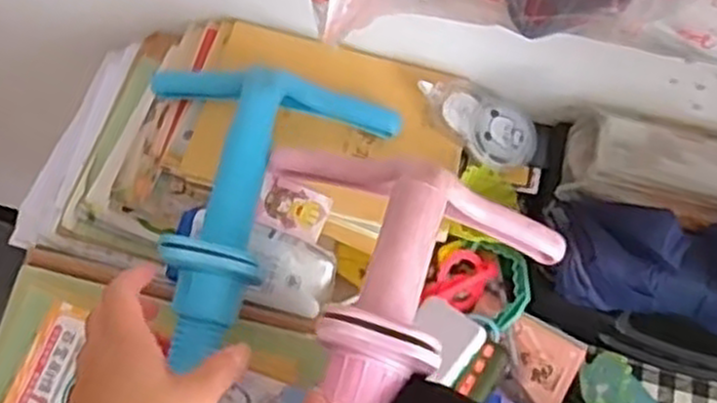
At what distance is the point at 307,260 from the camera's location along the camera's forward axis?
573mm

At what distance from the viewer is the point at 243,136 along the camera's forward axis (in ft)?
1.785

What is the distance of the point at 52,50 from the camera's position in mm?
1351

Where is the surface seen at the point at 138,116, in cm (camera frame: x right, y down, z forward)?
(-19.1, -7.4, 65.1)

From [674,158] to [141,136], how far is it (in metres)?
0.426

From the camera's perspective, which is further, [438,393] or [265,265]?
[265,265]

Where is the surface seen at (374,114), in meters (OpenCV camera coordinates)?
(0.012, -0.070, 0.610)

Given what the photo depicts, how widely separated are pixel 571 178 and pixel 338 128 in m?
0.191

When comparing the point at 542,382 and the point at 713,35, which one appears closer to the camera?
the point at 713,35

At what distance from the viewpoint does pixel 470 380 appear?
554 mm

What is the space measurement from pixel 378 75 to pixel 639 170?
218mm

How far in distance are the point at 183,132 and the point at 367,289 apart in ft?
0.796

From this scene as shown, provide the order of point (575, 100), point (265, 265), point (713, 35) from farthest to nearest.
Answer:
1. point (575, 100)
2. point (265, 265)
3. point (713, 35)

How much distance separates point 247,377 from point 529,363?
22.5 cm

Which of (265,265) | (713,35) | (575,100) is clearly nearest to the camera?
(713,35)

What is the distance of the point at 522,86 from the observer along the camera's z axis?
647 mm

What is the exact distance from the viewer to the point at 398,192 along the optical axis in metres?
0.474

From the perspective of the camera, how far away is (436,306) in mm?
578

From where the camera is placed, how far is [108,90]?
27.13 inches

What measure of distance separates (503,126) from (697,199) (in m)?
0.154

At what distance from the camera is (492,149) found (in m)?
0.629

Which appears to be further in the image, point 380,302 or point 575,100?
point 575,100

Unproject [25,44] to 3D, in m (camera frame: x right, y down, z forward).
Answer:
(-0.597, -0.281, 1.327)
